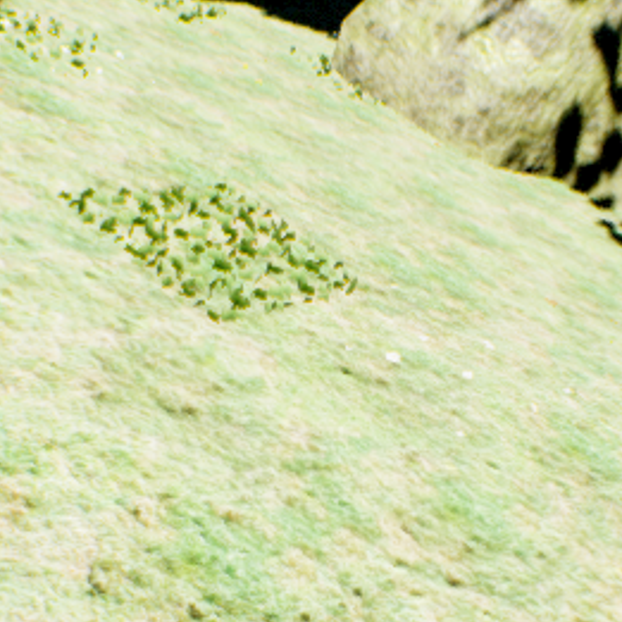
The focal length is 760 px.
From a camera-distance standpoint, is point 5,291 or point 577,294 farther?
point 577,294

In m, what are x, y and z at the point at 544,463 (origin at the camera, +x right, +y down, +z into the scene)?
(1.47, 0.97, 4.62)

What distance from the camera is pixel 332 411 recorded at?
4.34 meters

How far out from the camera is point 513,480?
435 centimetres

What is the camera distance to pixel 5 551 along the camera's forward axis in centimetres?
281

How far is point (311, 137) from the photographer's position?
332 inches

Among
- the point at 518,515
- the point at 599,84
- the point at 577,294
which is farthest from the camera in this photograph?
the point at 599,84

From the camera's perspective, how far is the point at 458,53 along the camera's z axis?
9.98 meters

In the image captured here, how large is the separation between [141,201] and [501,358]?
2.82 meters

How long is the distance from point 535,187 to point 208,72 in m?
4.19

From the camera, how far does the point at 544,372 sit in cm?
570

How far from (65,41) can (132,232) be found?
365 cm

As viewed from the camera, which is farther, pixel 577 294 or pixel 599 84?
pixel 599 84

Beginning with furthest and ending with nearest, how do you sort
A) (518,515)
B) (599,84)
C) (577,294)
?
(599,84) → (577,294) → (518,515)

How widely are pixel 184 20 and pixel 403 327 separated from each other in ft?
20.9

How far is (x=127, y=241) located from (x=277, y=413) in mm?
1746

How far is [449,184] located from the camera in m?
8.82

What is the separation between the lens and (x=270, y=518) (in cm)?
342

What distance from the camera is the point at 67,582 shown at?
2776 mm

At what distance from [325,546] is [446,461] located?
1.19 metres

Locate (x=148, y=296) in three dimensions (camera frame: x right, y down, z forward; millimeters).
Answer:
(-955, -40, 4713)

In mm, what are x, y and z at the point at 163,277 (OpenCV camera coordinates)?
(-912, -159, 4966)
